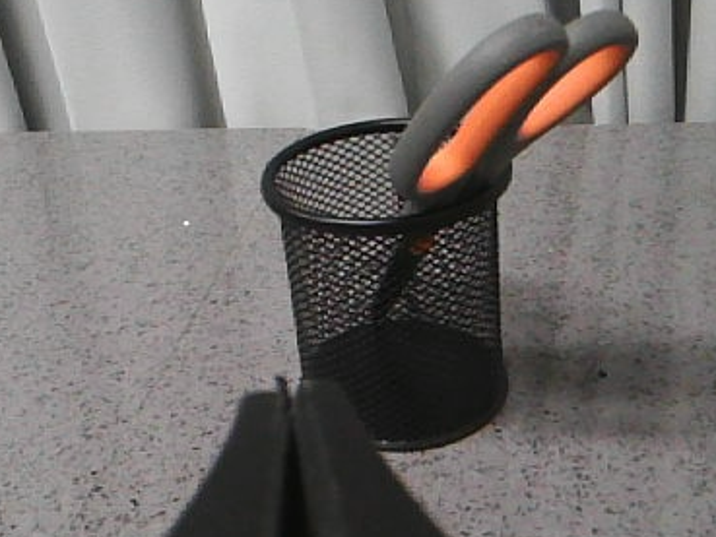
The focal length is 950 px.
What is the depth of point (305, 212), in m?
0.309
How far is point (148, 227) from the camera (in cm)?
52.6
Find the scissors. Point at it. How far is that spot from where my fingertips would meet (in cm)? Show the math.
Where the fingertips would meet: pixel (300, 458), depth ~ 11.7 cm
Scissors: pixel (534, 70), depth ~ 25.2 cm
Ahead = object depth - fingertip depth = 25.2 - 11.7 = 13.5 cm
Right of the fingertips ~ 6.3 cm
Down from the fingertips ~ -6.6 cm
Straight-line distance = sqrt(ahead**2 + right**2 + down**2) = sqrt(13.5**2 + 6.3**2 + (-6.6)**2) = 16.3 cm
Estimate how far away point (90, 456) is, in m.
0.360
